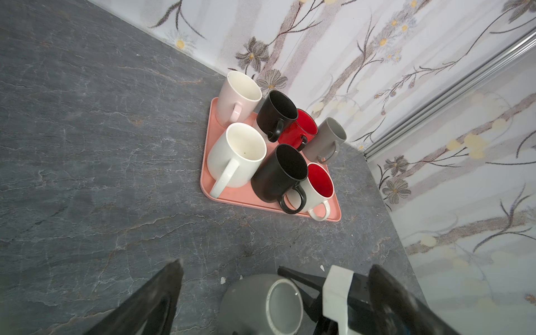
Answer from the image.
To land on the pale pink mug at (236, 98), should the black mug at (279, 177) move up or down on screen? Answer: Up.
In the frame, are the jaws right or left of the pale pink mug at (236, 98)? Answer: Right.
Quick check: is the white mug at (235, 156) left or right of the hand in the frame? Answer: Left.
